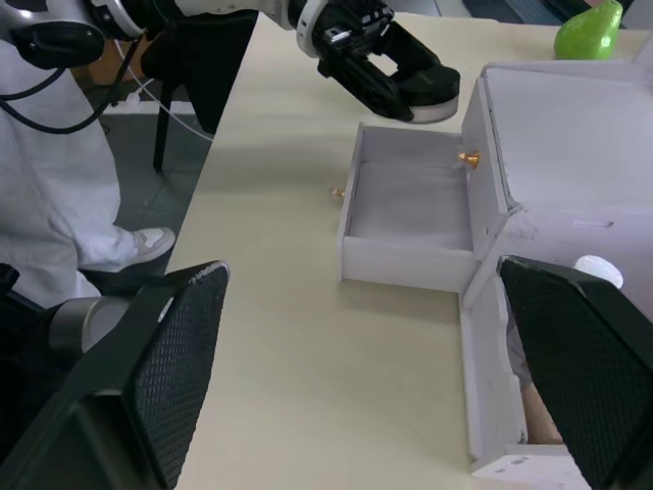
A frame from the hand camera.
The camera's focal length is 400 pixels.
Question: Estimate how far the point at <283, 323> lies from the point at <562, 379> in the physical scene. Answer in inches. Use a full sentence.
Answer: From the point at <562, 379> to the point at <283, 323> it is 9.1 inches.

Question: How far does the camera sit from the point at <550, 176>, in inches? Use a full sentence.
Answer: The range from the camera to the point at <550, 176> is 8.9 inches.

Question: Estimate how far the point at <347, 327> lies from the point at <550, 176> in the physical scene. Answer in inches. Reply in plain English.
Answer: Straight-line distance, the point at <550, 176> to the point at <347, 327>: 6.4 inches.

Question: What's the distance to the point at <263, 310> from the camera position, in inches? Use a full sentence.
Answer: From where the picture was taken, the point at <263, 310> is about 11.7 inches away.

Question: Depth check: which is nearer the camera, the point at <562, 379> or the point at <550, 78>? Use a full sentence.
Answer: Measured from the camera, the closer of the point at <562, 379> and the point at <550, 78> is the point at <562, 379>.

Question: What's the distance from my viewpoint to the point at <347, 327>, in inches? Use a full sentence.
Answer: Along the camera's viewing axis, the point at <347, 327> is 11.5 inches out.

